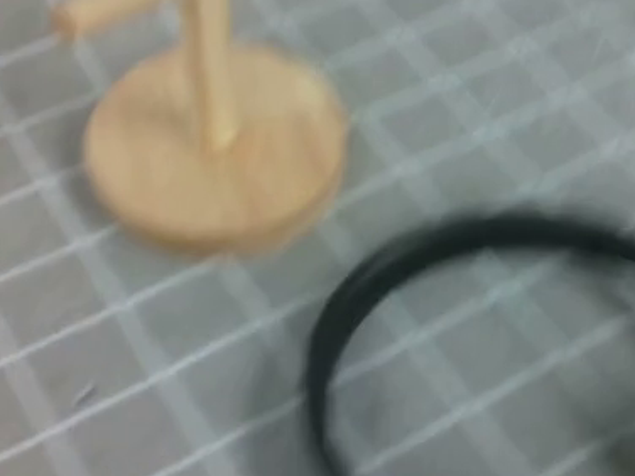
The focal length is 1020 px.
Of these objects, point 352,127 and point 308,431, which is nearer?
point 308,431

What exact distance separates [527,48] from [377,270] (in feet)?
0.496

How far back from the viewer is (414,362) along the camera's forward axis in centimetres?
38.3

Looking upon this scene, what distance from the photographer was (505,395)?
1.221ft

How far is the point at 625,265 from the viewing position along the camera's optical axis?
403 mm

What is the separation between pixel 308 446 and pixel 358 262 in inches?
3.24

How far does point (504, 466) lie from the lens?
35.7cm

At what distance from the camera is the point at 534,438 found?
14.25 inches

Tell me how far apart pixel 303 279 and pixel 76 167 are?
11.7 cm

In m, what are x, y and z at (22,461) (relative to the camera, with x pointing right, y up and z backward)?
(-0.105, -0.080, -0.374)

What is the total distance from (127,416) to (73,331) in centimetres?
4.5

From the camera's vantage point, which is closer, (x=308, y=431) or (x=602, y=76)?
(x=308, y=431)

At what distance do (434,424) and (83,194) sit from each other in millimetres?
183

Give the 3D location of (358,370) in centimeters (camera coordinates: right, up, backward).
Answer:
(1.5, -5.0, -38.3)

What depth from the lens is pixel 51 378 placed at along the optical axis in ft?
1.287

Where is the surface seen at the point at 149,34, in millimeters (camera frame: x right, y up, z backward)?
(-80, 98, -505)

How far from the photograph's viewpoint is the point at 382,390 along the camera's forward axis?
377 millimetres

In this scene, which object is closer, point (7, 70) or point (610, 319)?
point (610, 319)

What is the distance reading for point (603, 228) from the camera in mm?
407

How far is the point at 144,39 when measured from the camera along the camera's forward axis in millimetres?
503
